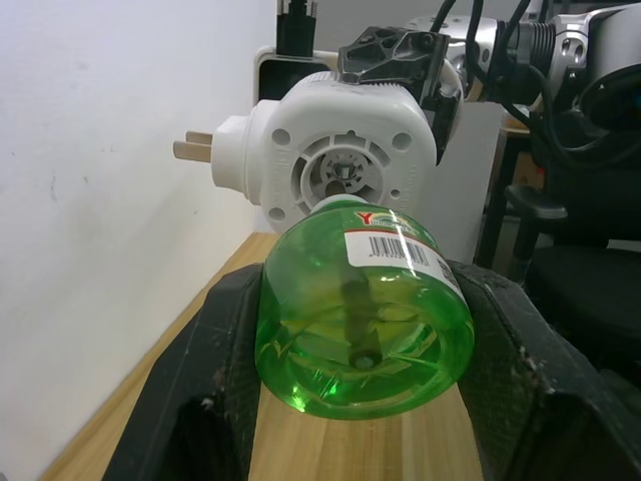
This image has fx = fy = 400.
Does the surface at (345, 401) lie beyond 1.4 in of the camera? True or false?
True

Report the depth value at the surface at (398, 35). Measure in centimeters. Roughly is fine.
The camera is 15 cm from the surface at (398, 35).

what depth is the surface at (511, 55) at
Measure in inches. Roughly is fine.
10 in, roughly.

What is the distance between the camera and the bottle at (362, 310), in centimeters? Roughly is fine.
Looks like 7 cm.

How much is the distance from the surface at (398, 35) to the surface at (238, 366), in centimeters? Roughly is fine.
Straight line: 14 cm.

